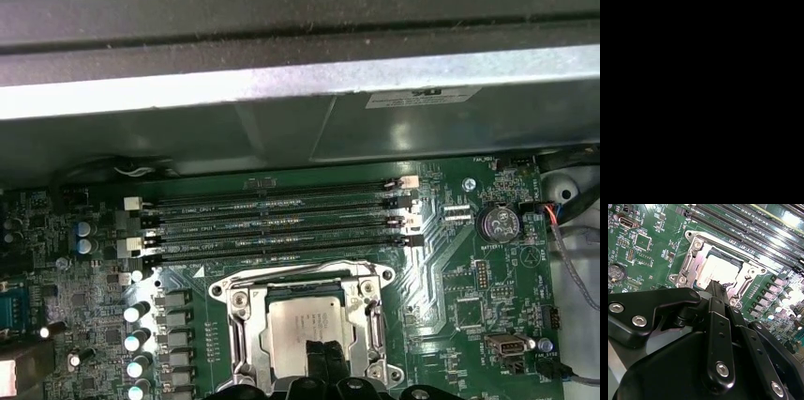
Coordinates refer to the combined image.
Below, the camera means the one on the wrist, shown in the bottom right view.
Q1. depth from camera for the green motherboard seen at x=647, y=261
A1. 191 millimetres.

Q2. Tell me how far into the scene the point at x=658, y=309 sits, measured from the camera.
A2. 85 millimetres.

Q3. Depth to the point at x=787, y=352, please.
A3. 103 millimetres.

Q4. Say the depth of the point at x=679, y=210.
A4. 162 millimetres.

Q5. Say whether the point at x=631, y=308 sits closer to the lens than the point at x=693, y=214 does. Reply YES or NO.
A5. YES.

